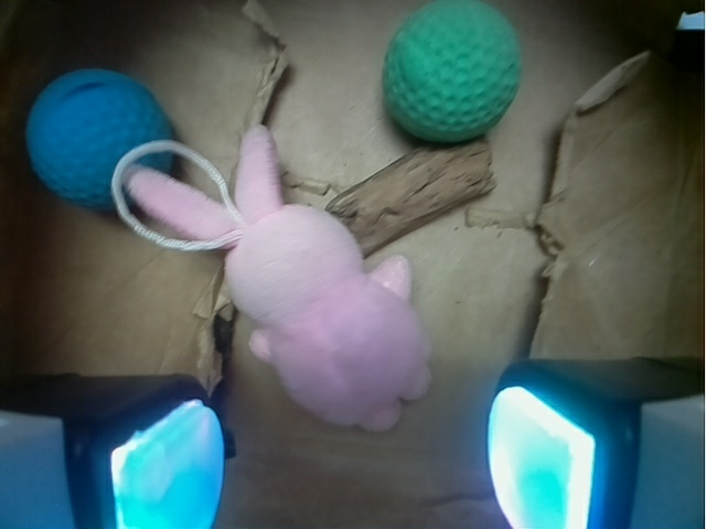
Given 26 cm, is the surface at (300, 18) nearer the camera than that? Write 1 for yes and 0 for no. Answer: 1
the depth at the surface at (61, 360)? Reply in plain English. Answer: The camera is separated from the surface at (61, 360) by 12.9 cm.
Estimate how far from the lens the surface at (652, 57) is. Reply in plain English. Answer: The camera is separated from the surface at (652, 57) by 11.4 cm.
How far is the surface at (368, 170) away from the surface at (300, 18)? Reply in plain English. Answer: The actual distance between the surface at (368, 170) and the surface at (300, 18) is close to 5.9 cm.
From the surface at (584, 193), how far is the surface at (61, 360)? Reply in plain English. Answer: distance from the surface at (584, 193) to the surface at (61, 360) is roughly 19.8 cm
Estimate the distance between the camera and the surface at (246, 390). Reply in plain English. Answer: From the viewpoint of this photo, the surface at (246, 390) is 12.8 cm away.
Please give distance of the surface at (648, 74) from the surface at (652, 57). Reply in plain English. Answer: The segment joining the surface at (648, 74) and the surface at (652, 57) has a length of 0.7 cm.
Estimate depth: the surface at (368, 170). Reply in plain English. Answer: The picture puts the surface at (368, 170) at a depth of 12.7 cm.
